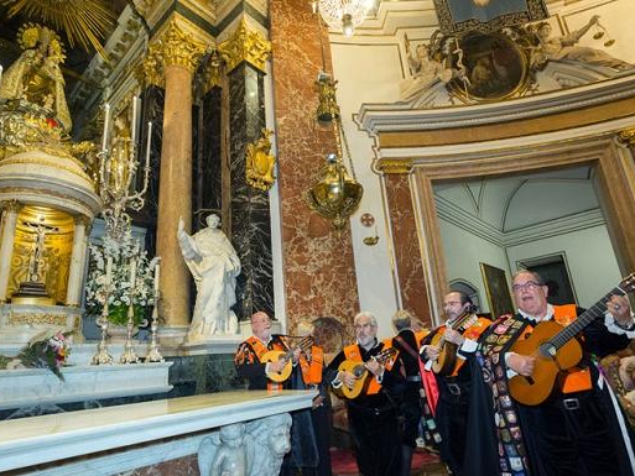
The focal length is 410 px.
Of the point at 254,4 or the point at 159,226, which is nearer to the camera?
the point at 159,226

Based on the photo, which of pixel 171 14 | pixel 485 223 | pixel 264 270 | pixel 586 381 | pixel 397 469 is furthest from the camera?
pixel 485 223

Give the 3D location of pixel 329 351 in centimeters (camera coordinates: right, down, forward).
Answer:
(18, 174, 630)

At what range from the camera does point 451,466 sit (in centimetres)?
371

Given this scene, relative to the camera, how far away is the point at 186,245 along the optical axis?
5.02 meters

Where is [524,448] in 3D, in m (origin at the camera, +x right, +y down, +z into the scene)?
(1.38, 1.41, 2.85)

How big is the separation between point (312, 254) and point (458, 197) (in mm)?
7332

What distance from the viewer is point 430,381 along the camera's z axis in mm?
3788

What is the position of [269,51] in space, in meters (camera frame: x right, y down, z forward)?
(-0.88, -3.38, 7.39)

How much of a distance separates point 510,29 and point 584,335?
25.6 feet

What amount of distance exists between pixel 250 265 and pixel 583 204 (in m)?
11.1

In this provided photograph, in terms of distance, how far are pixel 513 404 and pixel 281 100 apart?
583cm

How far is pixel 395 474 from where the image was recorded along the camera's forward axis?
3.57 m

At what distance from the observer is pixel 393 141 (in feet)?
26.2

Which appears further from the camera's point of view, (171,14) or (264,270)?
(171,14)

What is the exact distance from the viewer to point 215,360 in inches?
201

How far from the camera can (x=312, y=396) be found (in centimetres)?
257

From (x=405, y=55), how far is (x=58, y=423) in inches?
360

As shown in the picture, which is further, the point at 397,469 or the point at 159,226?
the point at 159,226

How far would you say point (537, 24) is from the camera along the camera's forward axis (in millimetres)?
8569

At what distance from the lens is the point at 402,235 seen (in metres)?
7.38

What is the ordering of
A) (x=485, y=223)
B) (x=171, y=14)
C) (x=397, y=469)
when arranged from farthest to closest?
1. (x=485, y=223)
2. (x=171, y=14)
3. (x=397, y=469)

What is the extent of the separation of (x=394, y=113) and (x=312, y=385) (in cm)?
561
